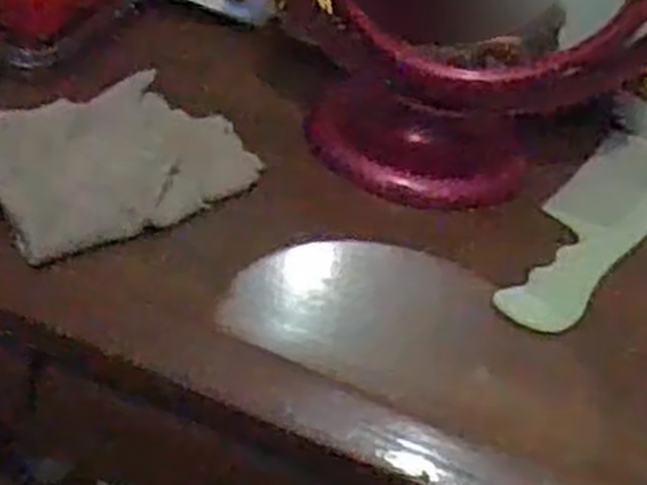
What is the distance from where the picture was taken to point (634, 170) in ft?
1.95

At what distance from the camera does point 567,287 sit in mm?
489

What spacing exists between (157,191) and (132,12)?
19.8cm

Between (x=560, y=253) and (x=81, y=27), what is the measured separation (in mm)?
312

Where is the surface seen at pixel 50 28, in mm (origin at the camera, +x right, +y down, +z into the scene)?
(-167, -132, 561)

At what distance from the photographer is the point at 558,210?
0.55 metres

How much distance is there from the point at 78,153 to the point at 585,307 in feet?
0.83

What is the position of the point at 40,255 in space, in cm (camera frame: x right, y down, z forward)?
(-13.0, 0.6, 41.8)

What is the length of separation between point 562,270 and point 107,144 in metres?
0.23

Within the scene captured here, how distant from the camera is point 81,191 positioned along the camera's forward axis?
444 mm

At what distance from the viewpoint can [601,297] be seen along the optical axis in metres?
0.49

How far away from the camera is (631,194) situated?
57.0 centimetres

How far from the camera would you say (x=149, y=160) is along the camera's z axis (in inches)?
18.65

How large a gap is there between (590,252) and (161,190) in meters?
0.22

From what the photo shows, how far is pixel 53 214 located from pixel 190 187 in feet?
0.26

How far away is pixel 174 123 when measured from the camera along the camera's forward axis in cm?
49.7

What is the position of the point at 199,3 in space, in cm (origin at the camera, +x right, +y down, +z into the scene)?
(-8.5, -16.4, 64.4)

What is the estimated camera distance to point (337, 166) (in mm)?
552
